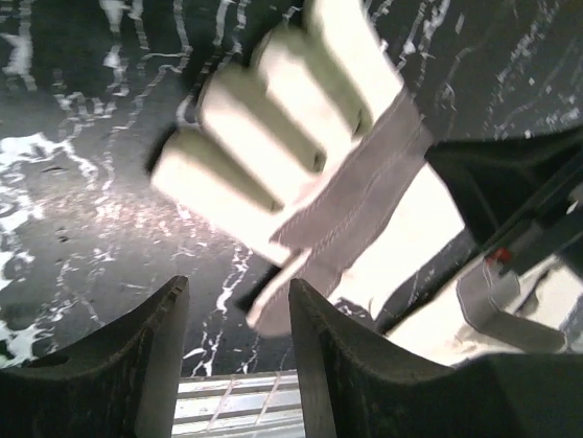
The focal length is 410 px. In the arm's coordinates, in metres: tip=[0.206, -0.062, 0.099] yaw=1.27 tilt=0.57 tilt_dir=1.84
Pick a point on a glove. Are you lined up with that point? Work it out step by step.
Glove: pixel (303, 162)
Where the gripper would land: (160, 188)
Error right in the image ≈ 0.079 m
Error up in the image ≈ 0.004 m
Image right, in the arm's axes = (cos(yaw), sin(yaw)) = (cos(1.27), sin(1.27)) = (0.296, 0.955)
Image up, in the arm's axes = (-sin(yaw), cos(yaw)) = (-0.955, 0.296)
Move = error right · image right + error up · image up = 0.079 · (0.296, 0.955) + 0.004 · (-0.955, 0.296) = (0.020, 0.077) m
Target = tip + move = (0.206, -0.062) + (0.020, 0.077) = (0.226, 0.015) m
Length of the move = √(0.020² + 0.077²) = 0.080 m
Lined up (within 0.02 m)? 0.080 ≥ 0.02, so no
